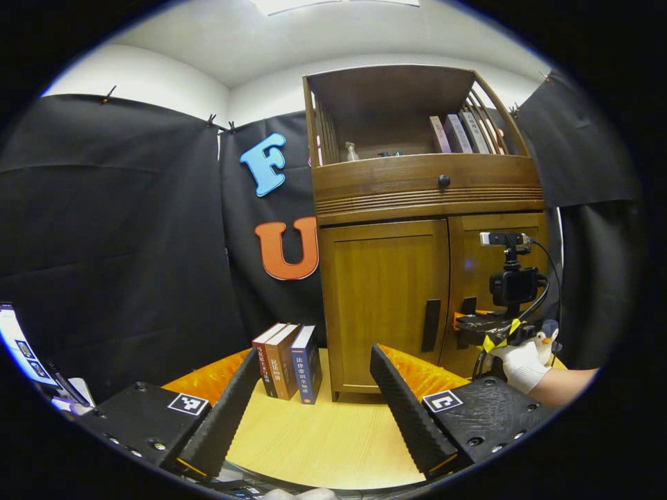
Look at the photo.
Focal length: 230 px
the spot at pixel (210, 335) depth from viewpoint ... 815 mm
the spot at pixel (169, 151) depth (from camera) ... 675 mm
the spot at pixel (225, 307) depth estimate ... 924 mm
camera depth of the spot at pixel (413, 256) ... 432 mm
